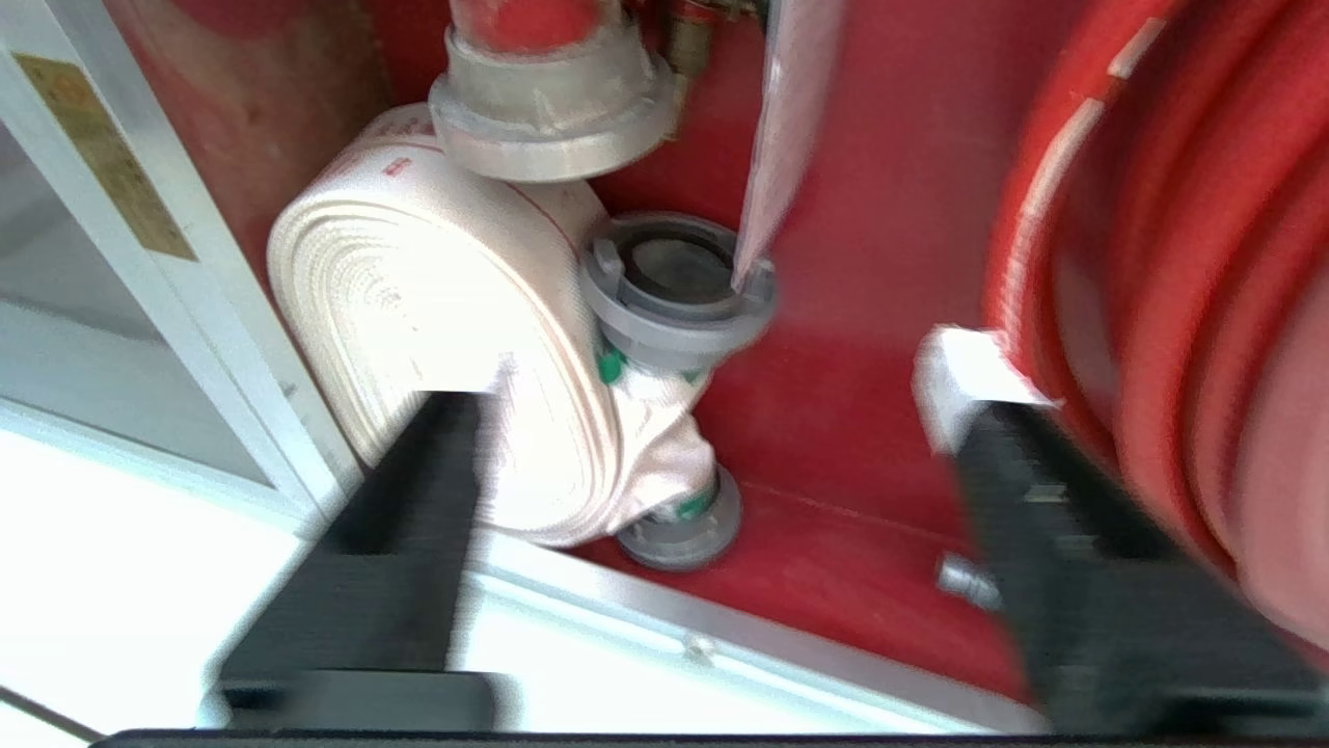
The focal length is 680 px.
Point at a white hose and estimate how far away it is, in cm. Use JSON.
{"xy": [422, 252], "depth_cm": 32.9}
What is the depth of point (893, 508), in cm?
53.8
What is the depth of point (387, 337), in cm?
38.3
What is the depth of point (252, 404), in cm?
40.8
